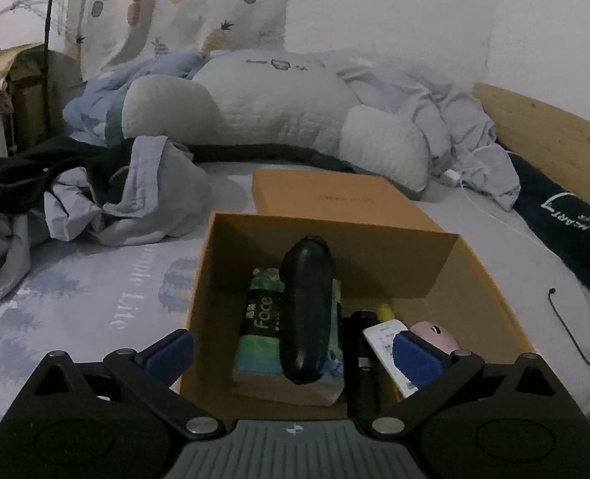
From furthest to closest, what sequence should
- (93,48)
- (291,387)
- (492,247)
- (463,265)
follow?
(93,48) > (492,247) > (463,265) > (291,387)

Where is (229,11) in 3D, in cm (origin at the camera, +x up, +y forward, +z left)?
(103.3, 111.6, 29.4)

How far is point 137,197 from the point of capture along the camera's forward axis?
0.416 meters

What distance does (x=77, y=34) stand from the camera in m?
1.017

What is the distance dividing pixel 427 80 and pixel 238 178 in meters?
0.932

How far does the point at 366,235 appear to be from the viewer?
0.342m

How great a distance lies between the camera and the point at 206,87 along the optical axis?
0.657 m

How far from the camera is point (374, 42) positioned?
1.246 metres

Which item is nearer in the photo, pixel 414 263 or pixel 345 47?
pixel 414 263

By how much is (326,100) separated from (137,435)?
30.92 inches

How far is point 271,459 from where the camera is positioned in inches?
1.86

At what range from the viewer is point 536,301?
0.441 metres

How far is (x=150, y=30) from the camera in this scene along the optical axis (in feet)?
3.631

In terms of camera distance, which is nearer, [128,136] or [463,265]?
[463,265]

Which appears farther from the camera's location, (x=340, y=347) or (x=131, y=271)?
(x=131, y=271)

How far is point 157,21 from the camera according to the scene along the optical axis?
1088 millimetres

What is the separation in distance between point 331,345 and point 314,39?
4.608 feet

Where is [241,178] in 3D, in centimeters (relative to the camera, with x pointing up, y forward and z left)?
(13.8, 68.9, 12.0)

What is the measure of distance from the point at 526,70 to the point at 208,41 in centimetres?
147.4

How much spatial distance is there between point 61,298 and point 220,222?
0.248 metres

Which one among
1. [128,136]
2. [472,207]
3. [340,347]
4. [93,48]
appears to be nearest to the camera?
[340,347]

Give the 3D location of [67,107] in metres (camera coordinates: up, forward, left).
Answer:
(0.594, 1.006, 0.981)

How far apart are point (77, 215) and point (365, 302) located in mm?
424
